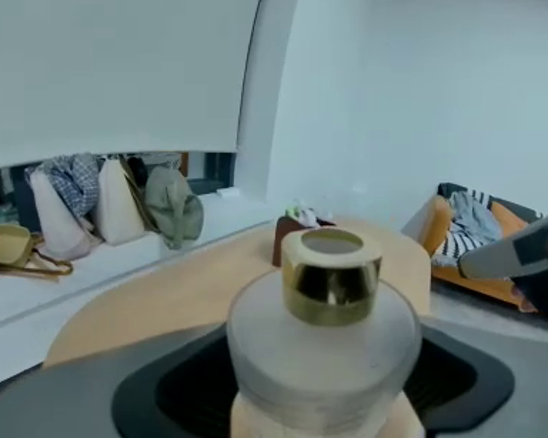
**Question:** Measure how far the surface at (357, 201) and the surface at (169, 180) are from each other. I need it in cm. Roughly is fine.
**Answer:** 160 cm

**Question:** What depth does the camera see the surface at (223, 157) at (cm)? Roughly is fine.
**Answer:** 121 cm

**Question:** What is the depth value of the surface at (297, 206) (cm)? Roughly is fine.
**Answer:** 45 cm

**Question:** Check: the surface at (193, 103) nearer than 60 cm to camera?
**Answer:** no

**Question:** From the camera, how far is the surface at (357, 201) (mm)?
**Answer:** 1871 mm

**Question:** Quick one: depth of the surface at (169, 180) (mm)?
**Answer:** 741 mm

